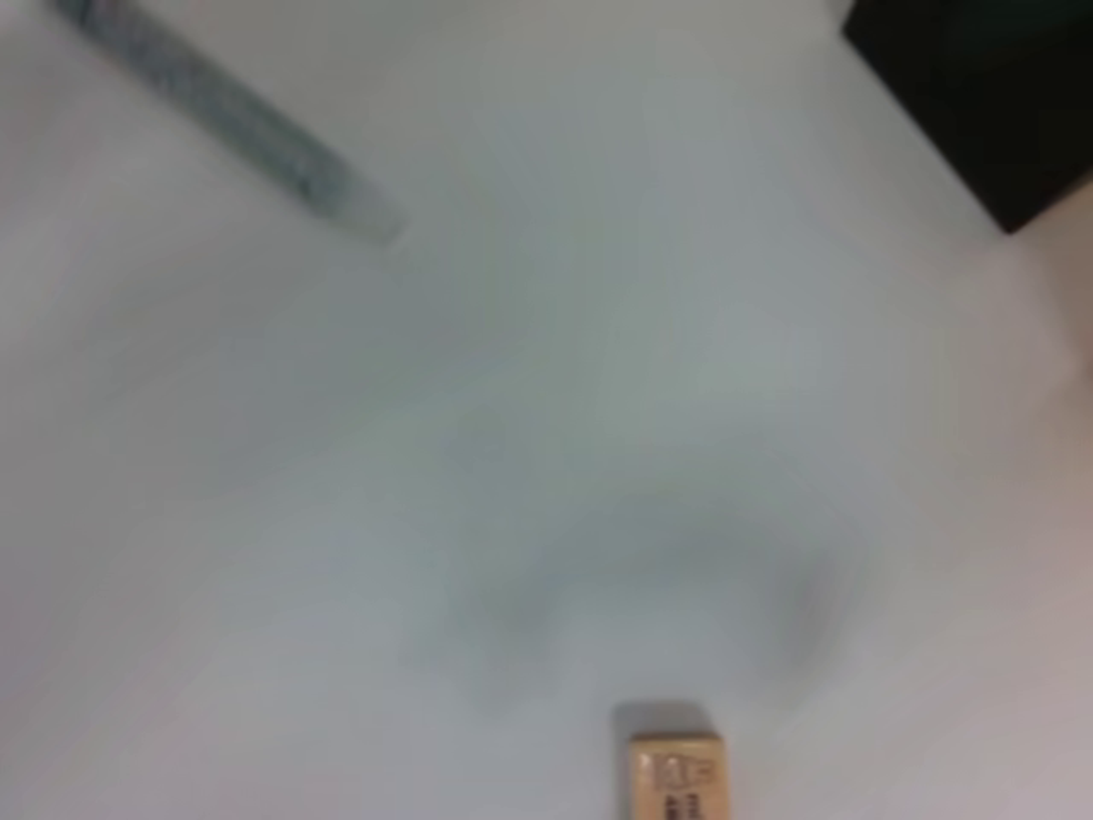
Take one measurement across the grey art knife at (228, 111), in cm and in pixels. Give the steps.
True size: about 1.6 cm
Edges: (212, 134), (249, 85)
Apparent size = sqrt((249 - 212)^2 + (134 - 85)^2) = 61 px
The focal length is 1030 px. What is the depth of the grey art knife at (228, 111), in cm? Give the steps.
Distance = focal length * true size / apparent size = 1030 * 1.6 / 61 = 27.0 cm
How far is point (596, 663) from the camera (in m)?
0.248
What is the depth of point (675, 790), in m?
0.233
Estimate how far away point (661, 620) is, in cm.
24.9
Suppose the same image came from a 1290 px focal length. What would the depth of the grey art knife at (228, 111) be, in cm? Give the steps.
Distance = focal length * true size / apparent size = 1290 * 1.6 / 61 = 33.8 cm
